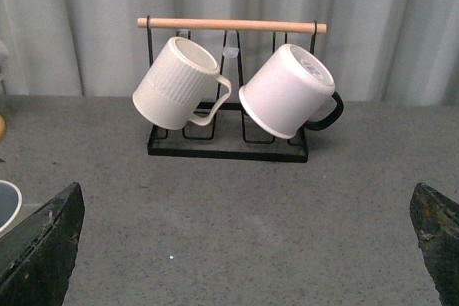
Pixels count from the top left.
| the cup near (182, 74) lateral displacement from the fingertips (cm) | 3.8 left |
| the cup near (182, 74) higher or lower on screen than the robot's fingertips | higher |
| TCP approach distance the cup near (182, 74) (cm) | 35.6 |
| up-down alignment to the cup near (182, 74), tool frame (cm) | 14.0 down |
